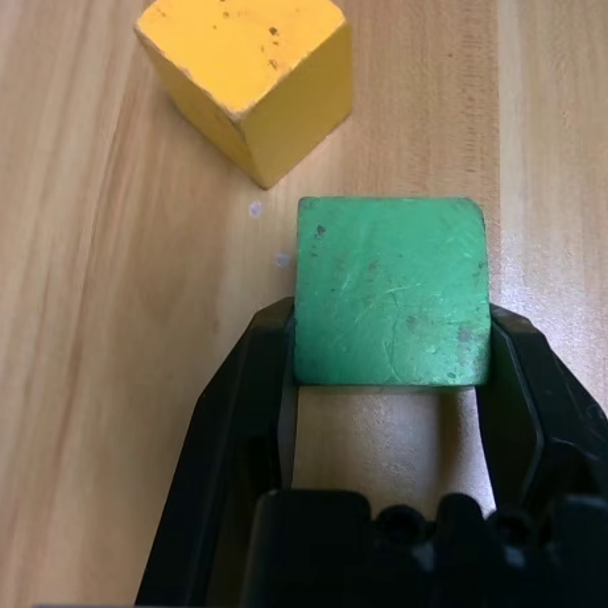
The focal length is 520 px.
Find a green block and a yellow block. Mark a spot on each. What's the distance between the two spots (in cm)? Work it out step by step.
Green block: pixel (392, 304), depth ≈ 10.1 cm
Yellow block: pixel (251, 50), depth ≈ 12.3 cm
Difference across the image ≈ 6.8 cm
Depth difference = 12.3 − 10.1 = 2.2 cm
Distance = √(difference across the image² + depth difference²) = √(6.8² + 2.2²) = 7.1 cm
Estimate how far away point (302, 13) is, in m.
0.12
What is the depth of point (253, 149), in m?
0.13
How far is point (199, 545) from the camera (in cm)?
6.2
